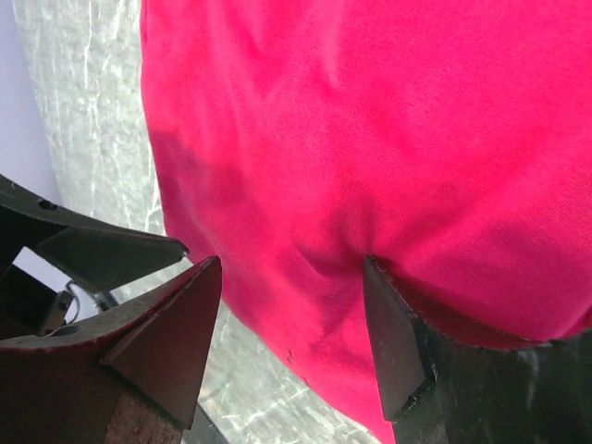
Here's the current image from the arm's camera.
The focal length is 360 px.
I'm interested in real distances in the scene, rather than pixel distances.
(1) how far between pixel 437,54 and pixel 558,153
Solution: ~4.0 cm
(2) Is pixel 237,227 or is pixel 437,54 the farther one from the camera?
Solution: pixel 237,227
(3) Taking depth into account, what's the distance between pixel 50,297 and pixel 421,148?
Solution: ~24.0 cm
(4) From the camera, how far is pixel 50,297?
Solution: ~22.9 cm
